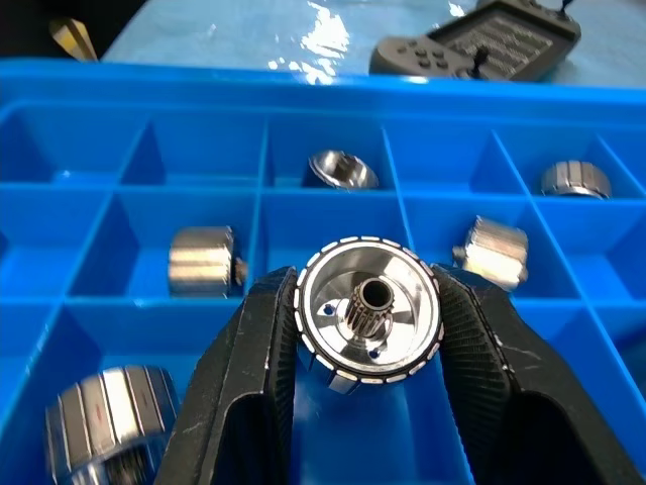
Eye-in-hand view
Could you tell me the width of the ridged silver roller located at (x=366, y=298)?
32 mm.
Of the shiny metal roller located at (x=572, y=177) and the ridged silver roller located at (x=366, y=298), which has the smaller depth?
The ridged silver roller.
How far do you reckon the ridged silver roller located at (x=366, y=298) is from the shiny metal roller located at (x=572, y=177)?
128 mm.
